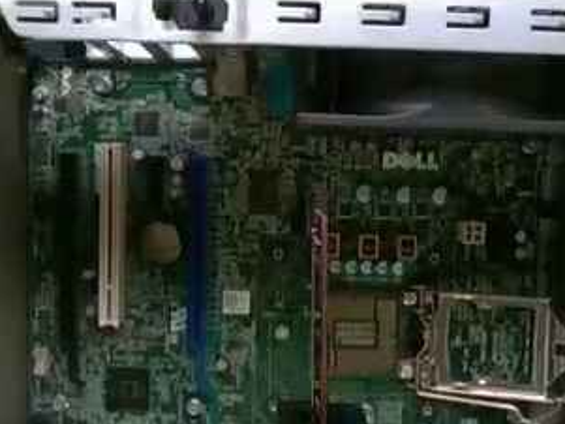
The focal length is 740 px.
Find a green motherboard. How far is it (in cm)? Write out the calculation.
Pixel: (181, 179)
Edges: (32, 283), (542, 277)
Size in pixels = √((542 - 32)² + (283 - 277)²) = 510 px
Physical size ≈ 24.8 cm
Distance from the camera = focal length · physical size / size in pixels = 740 · 24.8 / 510 = 36.0 cm
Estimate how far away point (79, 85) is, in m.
0.353
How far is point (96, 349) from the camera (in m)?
0.364
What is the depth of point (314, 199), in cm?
35.7
